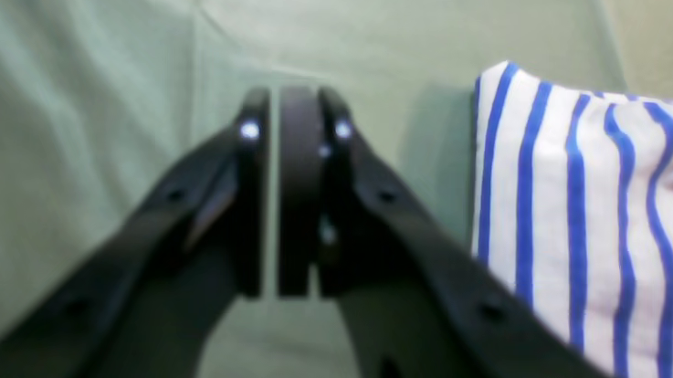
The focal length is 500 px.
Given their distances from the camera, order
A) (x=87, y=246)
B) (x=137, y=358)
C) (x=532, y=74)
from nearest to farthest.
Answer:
(x=137, y=358) → (x=87, y=246) → (x=532, y=74)

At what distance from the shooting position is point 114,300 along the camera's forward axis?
0.061 m

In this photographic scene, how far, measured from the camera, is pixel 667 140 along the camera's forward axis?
225 mm

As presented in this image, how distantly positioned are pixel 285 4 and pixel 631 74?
19.5cm

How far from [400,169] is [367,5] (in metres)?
0.098

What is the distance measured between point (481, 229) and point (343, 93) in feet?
0.296

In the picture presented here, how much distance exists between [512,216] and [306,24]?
139 mm

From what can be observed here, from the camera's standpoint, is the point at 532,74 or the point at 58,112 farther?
the point at 532,74

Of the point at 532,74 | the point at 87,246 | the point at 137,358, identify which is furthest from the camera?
the point at 532,74

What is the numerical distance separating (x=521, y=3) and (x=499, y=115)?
92 millimetres

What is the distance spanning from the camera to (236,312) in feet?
0.667

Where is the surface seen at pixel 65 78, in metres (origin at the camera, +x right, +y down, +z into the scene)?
(-0.130, -0.052, 0.221)

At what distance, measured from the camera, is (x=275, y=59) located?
24.6 cm

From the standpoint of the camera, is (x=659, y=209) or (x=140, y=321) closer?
(x=140, y=321)

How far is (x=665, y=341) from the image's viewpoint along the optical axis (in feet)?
0.704

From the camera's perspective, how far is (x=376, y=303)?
8.7 cm

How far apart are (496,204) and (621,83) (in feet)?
0.395

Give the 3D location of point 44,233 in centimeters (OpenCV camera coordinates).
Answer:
(-12.3, 1.9, 19.8)

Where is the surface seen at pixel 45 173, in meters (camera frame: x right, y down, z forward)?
(-0.128, -0.007, 0.206)

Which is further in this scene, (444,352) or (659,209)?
(659,209)

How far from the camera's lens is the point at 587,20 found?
0.296m

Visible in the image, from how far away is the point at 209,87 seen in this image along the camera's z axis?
234 mm

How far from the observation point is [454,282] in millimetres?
70
